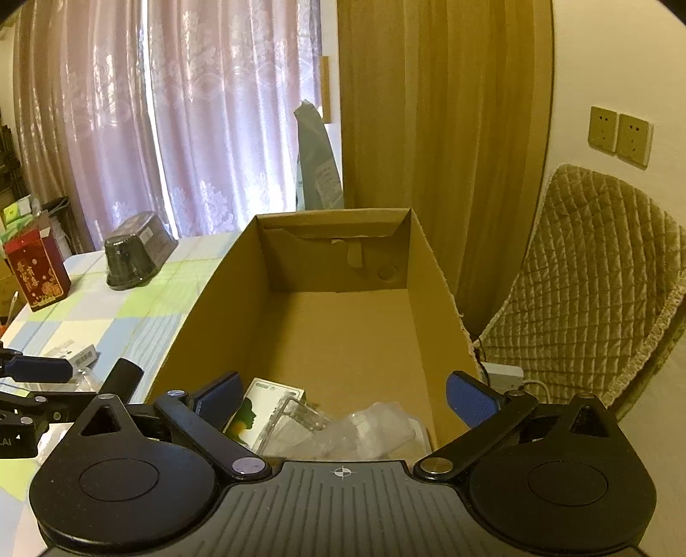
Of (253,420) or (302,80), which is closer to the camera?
(253,420)

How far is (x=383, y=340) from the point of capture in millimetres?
390

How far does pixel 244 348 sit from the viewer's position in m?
0.355

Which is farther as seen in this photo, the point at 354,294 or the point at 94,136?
the point at 94,136

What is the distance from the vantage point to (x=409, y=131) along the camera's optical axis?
0.579m

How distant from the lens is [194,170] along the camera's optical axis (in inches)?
52.45

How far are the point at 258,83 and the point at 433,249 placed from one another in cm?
106.5

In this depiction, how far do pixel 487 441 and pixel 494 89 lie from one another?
72.1 cm

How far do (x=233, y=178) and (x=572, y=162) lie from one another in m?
1.371

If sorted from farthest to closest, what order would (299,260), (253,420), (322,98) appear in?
1. (322,98)
2. (299,260)
3. (253,420)

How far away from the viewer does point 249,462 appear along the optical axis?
2.27 inches

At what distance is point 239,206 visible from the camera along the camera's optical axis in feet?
4.844

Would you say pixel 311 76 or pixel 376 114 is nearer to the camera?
pixel 376 114

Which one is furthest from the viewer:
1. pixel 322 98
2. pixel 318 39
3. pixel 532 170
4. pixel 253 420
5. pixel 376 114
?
pixel 318 39

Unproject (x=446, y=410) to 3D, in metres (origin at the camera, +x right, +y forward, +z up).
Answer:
(0.088, 0.252, -0.098)

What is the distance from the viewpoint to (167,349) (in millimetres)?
388

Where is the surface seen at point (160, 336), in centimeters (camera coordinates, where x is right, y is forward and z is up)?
(-26.2, 40.7, -5.8)

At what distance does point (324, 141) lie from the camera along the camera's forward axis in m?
0.456

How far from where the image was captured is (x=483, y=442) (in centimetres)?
6.4

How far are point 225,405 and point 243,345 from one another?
0.851 feet

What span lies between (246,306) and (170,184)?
4.402 ft

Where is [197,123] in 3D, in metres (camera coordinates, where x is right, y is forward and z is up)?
(-0.669, 1.207, 0.794)

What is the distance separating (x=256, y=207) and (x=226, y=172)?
22.9cm
